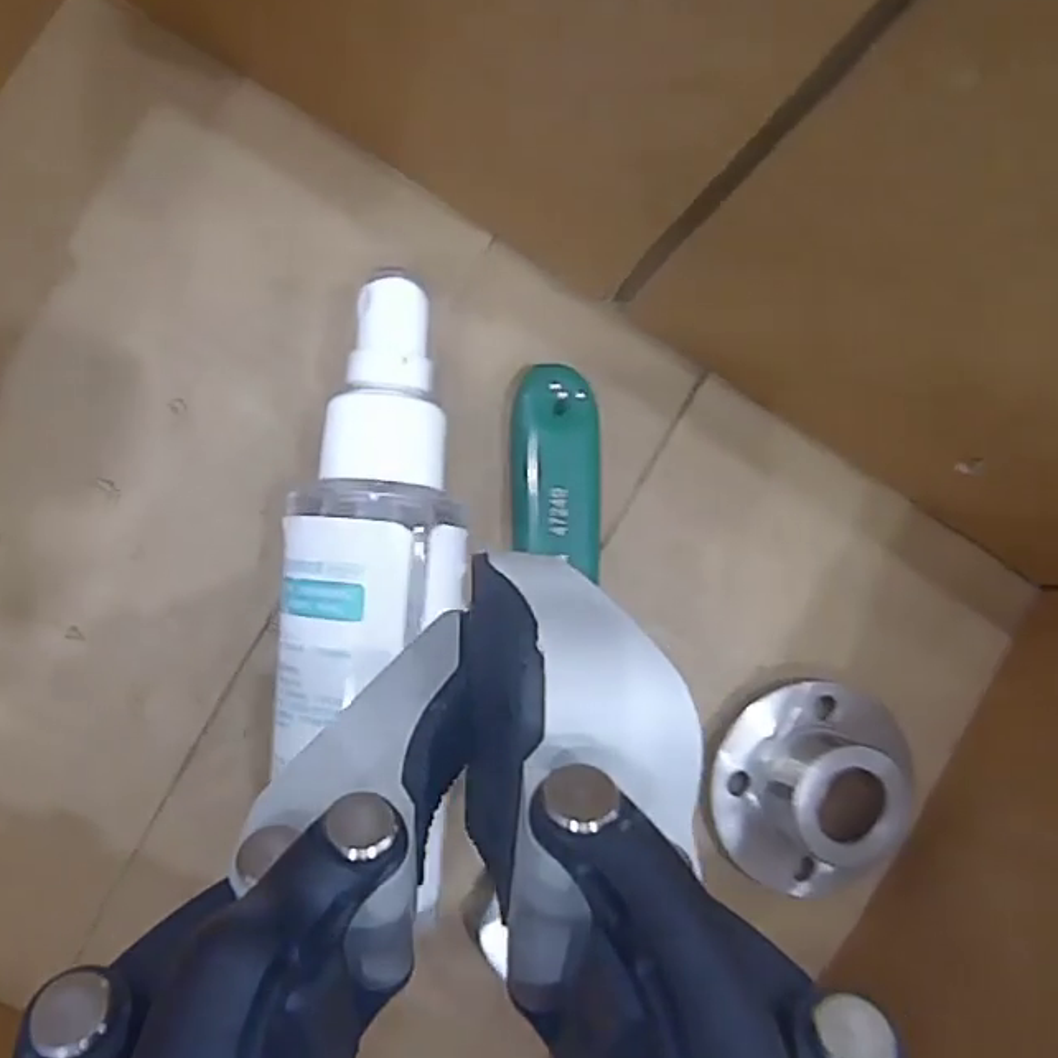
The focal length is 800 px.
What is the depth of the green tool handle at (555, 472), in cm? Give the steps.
Real size ~ 2.2 cm
Opposite edges: (510, 472), (600, 472)
Size in the image = 600 - 510 = 90 px
Depth = focal length * real size / size in the image = 800 * 2.2 / 90 = 19.6 cm
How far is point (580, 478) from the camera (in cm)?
18.9
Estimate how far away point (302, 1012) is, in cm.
7.6
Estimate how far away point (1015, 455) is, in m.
0.165
